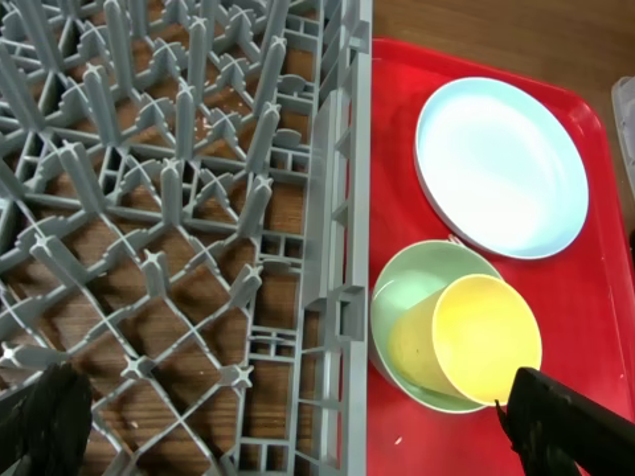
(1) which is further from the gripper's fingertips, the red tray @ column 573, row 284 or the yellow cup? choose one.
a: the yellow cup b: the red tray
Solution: b
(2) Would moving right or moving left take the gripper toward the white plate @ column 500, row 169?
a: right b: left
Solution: a
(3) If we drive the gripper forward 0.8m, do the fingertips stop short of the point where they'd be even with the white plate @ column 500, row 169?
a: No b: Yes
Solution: a
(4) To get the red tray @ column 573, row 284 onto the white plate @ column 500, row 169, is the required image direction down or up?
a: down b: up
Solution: b
